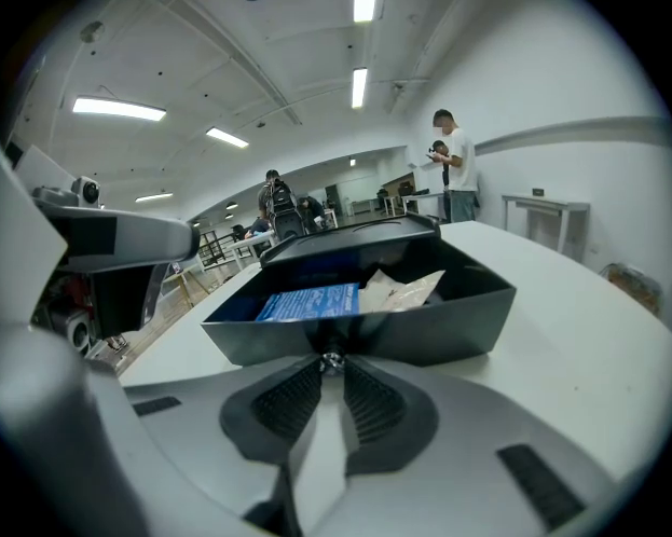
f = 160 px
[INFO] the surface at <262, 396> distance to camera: 5 cm.
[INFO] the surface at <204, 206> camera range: 401 cm.
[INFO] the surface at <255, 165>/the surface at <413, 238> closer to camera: The surface at <413, 238>.
